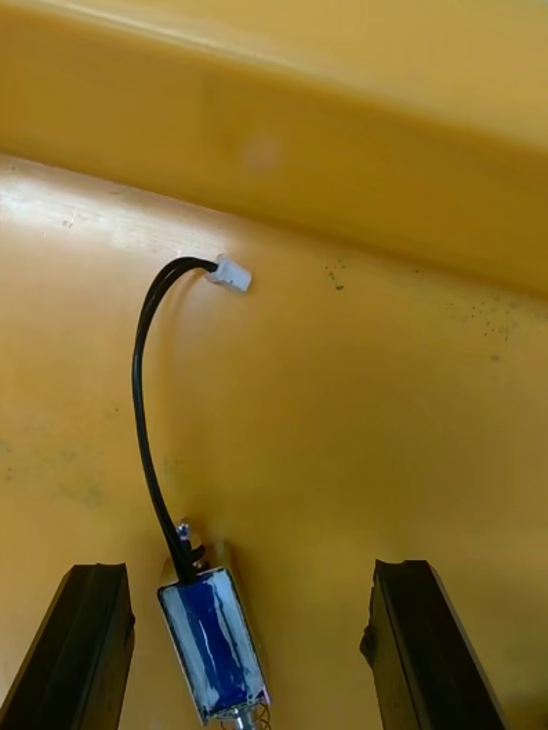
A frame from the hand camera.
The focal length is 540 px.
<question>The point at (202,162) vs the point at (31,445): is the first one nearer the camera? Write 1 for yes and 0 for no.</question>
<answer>1</answer>
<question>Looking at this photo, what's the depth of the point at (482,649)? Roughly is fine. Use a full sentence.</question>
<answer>Looking through the camera, the point at (482,649) is about 0.13 m away.</answer>
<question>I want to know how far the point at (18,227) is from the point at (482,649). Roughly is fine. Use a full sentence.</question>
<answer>Between the point at (18,227) and the point at (482,649), the distance is 0.14 m.</answer>
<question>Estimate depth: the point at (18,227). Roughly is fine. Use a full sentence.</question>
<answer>The range from the camera to the point at (18,227) is 0.12 m.</answer>
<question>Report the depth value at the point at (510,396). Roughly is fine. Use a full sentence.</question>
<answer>The estimated depth of the point at (510,396) from the camera is 0.12 m.</answer>
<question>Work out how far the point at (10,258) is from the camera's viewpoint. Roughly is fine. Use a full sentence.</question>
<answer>By my estimate, the point at (10,258) is 0.12 m from the camera.</answer>
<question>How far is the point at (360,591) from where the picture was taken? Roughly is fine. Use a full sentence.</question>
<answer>The distance between the lens and the point at (360,591) is 0.13 m.</answer>
